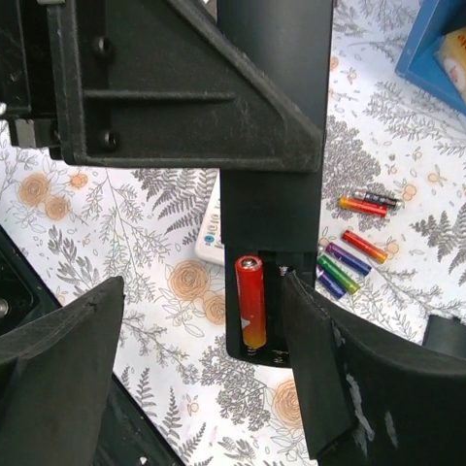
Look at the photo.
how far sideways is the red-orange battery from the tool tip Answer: 0.7 in right
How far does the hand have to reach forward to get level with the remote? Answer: 5.5 in
